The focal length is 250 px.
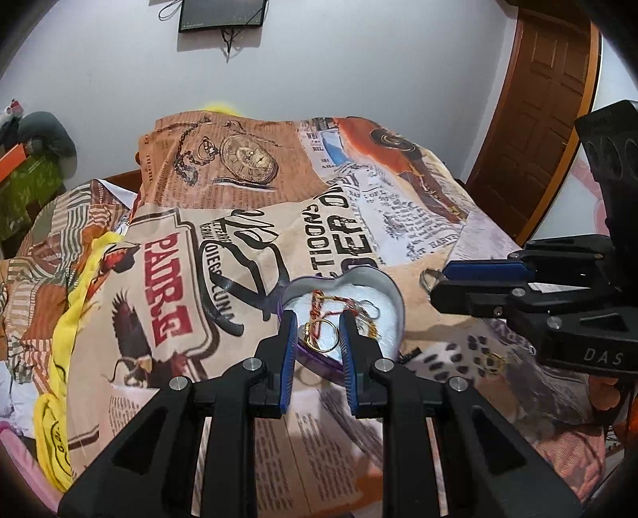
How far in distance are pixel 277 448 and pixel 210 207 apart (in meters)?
0.36

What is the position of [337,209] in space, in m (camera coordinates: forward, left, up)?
(0.304, -0.022, 0.059)

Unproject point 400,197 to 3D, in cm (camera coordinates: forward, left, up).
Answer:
(35.6, -12.5, 9.1)

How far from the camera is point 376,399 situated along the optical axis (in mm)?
67

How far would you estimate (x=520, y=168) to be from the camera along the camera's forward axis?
4.299ft

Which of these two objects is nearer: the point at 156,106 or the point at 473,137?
the point at 156,106

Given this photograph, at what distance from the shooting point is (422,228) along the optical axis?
30.2 centimetres

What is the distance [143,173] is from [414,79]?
1.60m

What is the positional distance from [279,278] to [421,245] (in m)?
0.17

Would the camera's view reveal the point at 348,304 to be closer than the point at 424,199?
Yes

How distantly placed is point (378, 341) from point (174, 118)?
648 millimetres

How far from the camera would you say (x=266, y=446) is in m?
0.12

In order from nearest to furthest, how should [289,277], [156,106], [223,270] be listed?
[223,270] < [289,277] < [156,106]

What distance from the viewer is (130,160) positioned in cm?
98.5

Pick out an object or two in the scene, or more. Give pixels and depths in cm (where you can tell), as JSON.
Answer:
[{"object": "gold ring", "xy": [322, 336]}, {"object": "newspaper-print bedspread", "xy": [223, 287], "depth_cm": 19.7}, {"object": "purple heart-shaped tin", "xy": [393, 293], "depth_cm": 20.1}, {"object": "red-and-gold braided cord", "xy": [319, 299]}, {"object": "wooden door", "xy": [538, 119]}, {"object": "wall-mounted screen", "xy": [221, 14]}]

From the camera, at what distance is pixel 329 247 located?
26.0cm

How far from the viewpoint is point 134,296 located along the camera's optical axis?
165mm

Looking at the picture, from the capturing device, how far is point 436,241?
0.896 feet
